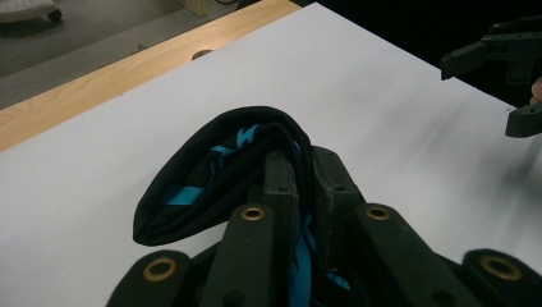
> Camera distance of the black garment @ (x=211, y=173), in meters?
around 0.134 m
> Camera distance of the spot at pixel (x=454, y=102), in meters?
around 0.396 m
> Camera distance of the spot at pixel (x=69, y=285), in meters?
around 0.232 m
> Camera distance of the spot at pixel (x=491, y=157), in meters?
around 0.342 m
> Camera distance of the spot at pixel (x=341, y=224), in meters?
around 0.077 m
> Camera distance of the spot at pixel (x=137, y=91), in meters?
around 0.368 m
